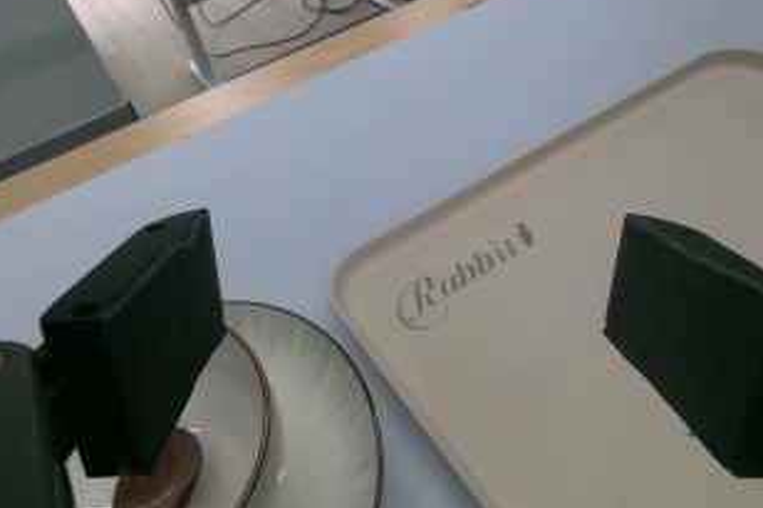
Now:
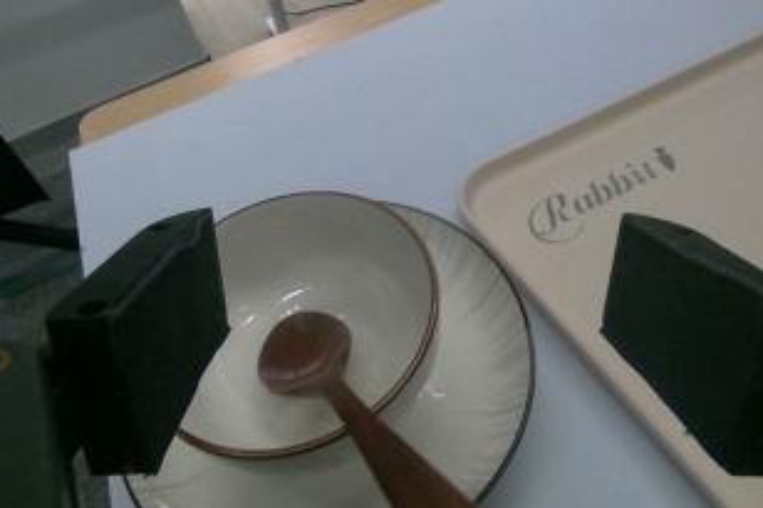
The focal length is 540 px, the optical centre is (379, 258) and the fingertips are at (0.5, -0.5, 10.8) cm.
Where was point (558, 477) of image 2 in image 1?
out of view
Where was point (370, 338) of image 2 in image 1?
[232, 450]
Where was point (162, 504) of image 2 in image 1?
out of view
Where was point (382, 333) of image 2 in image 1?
[243, 441]
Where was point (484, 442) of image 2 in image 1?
out of view
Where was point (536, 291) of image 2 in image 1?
[401, 383]
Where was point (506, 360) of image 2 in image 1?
[362, 465]
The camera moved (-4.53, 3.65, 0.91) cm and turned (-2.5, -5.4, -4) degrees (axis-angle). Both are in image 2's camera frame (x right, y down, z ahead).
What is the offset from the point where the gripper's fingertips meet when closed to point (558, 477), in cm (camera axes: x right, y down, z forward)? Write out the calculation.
In image 1: out of view, so can't triangulate
Estimated depth ≈ 21.6 cm
Right of the camera = (x - centre x) * depth / focal length = (558 - 379) * 21.6 / 540 = 7.2 cm
Down from the camera = (y - centre y) * depth / focal length = (477 - 258) * 21.6 / 540 = 8.8 cm
Offset = (right, down, depth) - fingertips = (7.2, 8.8, 21.6) - (0.5, -0.5, 10.8) = (6.7, 9.3, 10.8) cm
Between the fingers? no
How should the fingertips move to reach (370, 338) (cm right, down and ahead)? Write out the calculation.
In image 1: (232, 450)
Lens distortion: small
Without the rotation = (232, 450) rotated by (2.5, 5.4, 4) degrees = (275, 411)
Disparity in x = 275 - 370 = -95 px
Pixels from centre = 275 - 379 = -104 px
Depth = (focal length * move right - pixels from centre * move ahead) / disparity = (540 * (-4.53) - (-104) * 0.91) / (-95) = (-2446.2 - (-94.64)) / (-95) = -2351.56 / (-95) = 24.8 cm
Right of the camera = (x - centre x) * depth / focal length = (370 - 379) * 24.8 / 540 = -0.4 cm
Down from the camera = (y - centre y) * depth / focal length = (338 - 258) * 24.8 / 540 = 3.7 cm
Offset = (right, down, depth) - fingertips = (-0.4, 3.7, 24.8) - (0.5, -0.5, 10.8) = (-0.9, 4.2, 14.0) cm
Between the fingers? no
